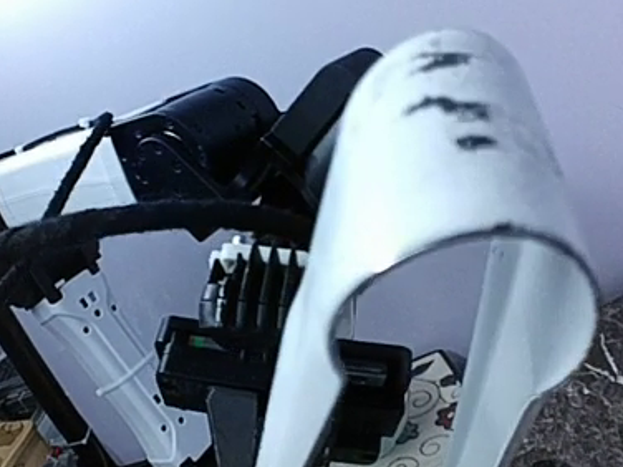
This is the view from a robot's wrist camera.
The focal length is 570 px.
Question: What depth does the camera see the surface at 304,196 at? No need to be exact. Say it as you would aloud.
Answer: Twenty-seven centimetres.

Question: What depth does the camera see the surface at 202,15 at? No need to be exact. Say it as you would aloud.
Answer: Fifty-nine centimetres.

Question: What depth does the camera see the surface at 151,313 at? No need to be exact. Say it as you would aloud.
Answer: Sixty-nine centimetres.

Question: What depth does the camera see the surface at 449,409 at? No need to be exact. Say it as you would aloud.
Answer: Sixty-one centimetres.

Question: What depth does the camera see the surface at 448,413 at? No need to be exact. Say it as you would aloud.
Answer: Sixty centimetres.

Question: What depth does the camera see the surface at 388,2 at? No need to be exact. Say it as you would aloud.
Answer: Sixty centimetres.

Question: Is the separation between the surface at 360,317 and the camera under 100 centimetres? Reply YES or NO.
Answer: YES.

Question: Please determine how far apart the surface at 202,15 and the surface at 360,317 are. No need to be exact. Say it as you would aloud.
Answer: Forty-one centimetres.

